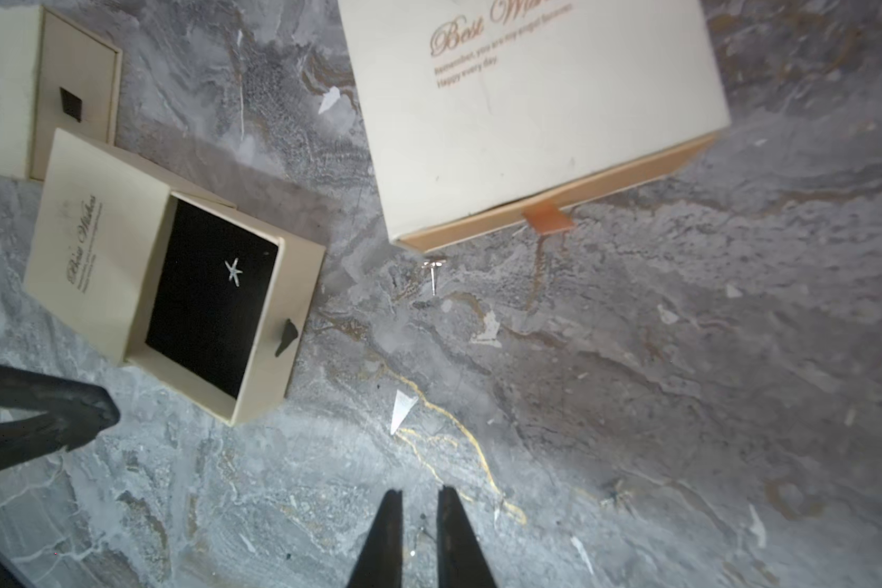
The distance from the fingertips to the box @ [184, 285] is 14 cm.
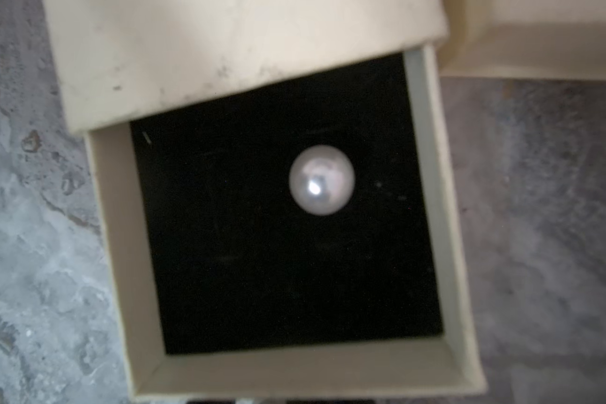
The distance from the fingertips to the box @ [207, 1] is 9 cm.
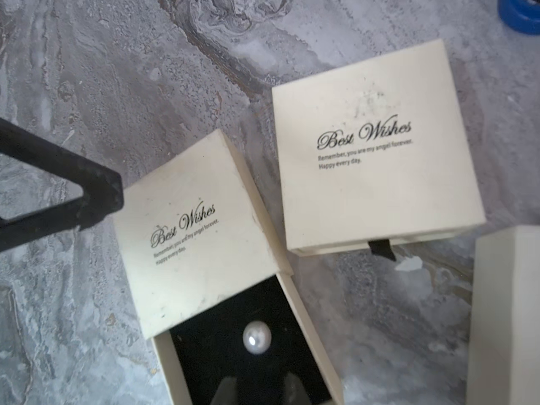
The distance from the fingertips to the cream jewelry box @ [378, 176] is 9 cm.
